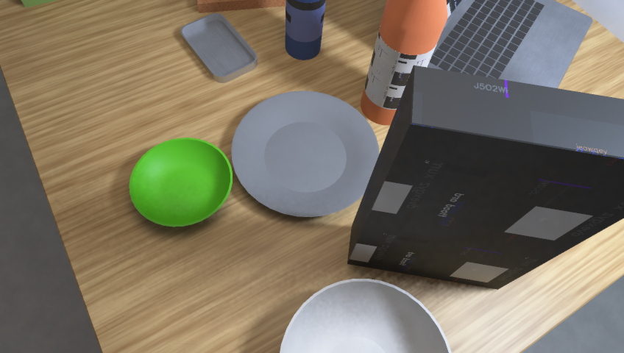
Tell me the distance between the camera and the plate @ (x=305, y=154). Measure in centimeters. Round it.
63 centimetres
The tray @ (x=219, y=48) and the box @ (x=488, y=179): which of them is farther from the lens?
the tray
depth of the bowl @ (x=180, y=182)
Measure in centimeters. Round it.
60 centimetres
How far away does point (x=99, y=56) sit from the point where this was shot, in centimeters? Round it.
70 centimetres
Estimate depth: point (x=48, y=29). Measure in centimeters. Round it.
72 centimetres
